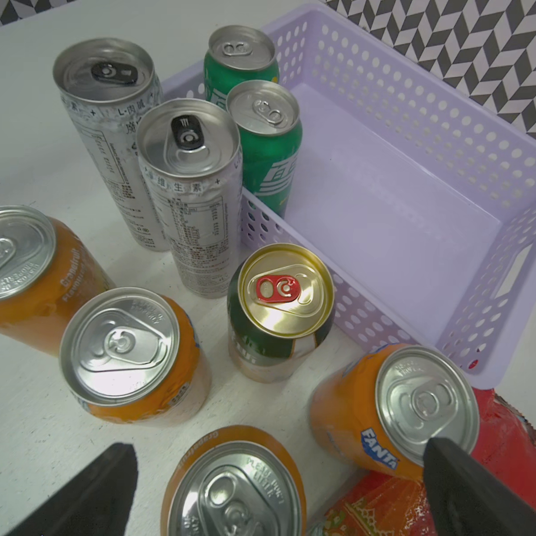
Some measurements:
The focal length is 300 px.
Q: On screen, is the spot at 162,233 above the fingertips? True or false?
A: True
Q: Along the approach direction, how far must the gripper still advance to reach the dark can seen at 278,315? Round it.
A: Approx. 7 centimetres
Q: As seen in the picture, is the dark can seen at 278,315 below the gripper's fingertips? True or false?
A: False
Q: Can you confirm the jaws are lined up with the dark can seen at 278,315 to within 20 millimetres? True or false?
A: True
